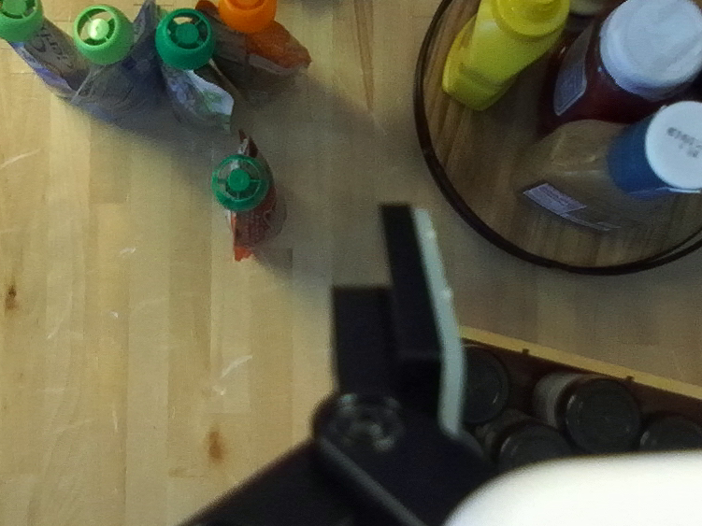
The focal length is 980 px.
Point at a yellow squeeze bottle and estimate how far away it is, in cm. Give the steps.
Pixel: (508, 35)
Endpoints: (475, 16), (539, 57)
Size in the image = √((539 - 475)² + (57 - 16)²) = 76 px
Physical size ≈ 4.3 cm
Depth = focal length × physical size / size in the image = 980 × 4.3 / 76 = 55.4 cm
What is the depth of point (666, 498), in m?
0.09
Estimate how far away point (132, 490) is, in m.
0.67
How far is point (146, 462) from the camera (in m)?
0.67
